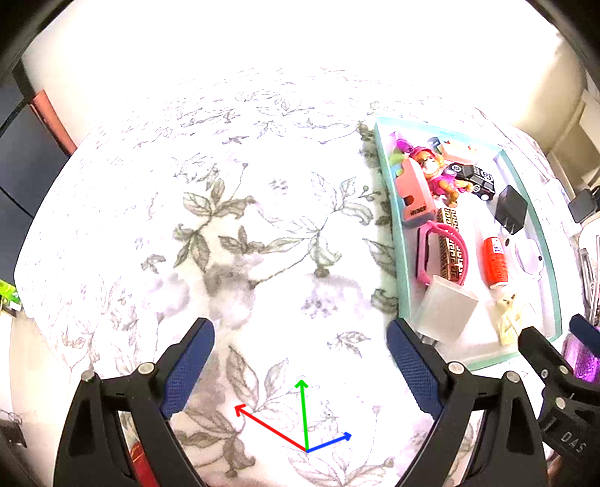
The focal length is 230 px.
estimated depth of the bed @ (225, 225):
22.4 centimetres
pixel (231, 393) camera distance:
16.0 centimetres
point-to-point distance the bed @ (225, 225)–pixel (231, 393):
16.0 centimetres
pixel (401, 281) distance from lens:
17.3 centimetres
